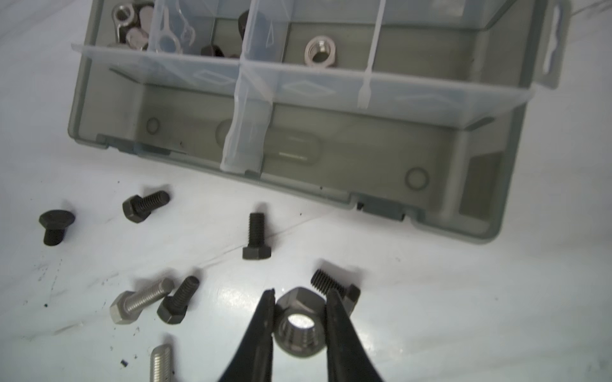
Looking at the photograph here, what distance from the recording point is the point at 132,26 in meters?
0.180

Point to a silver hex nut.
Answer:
[296,325]

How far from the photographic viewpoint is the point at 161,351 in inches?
7.45

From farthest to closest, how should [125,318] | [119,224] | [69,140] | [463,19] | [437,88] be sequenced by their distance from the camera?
1. [69,140]
2. [119,224]
3. [125,318]
4. [463,19]
5. [437,88]

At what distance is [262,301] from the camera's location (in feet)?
0.279

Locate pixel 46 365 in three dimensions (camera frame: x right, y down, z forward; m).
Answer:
(-0.275, 0.191, 0.234)

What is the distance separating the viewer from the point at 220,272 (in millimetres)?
190

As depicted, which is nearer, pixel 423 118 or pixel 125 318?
pixel 423 118

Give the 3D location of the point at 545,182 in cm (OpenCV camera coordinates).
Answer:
(16.0, 0.1, 13.8)

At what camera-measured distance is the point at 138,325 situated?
20.8 cm

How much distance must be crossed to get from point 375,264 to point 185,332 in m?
0.180

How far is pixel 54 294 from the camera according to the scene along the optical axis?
9.28 inches

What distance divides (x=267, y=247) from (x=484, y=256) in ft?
0.497

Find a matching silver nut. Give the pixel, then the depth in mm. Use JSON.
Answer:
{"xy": [319, 51], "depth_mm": 172}

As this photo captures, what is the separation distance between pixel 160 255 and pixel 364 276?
18.7 cm

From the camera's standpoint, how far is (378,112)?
0.507 ft

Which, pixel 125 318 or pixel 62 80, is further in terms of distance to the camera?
pixel 62 80

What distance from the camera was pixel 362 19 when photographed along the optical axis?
16.2 centimetres

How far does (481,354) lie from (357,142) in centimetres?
15.7
